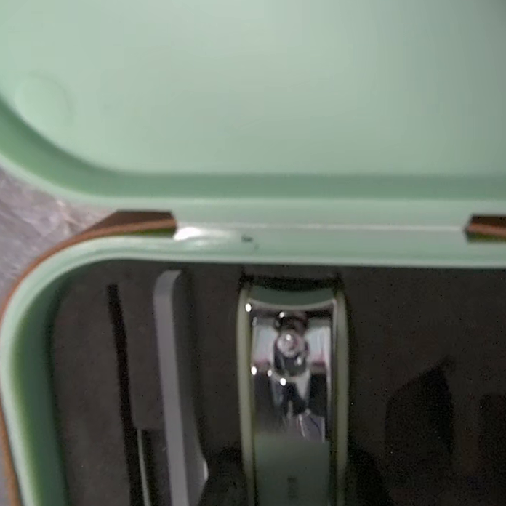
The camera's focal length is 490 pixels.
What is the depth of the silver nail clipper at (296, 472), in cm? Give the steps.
Physical span ≈ 1.7 cm
Edge pixels: (246, 472), (344, 472)
Span in the image = 344 - 246 = 98 px
Distance = focal length * physical span / span in the image = 490 * 1.7 / 98 = 8.5 cm
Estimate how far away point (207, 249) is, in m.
0.072
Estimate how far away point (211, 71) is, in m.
0.064
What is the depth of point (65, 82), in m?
0.072
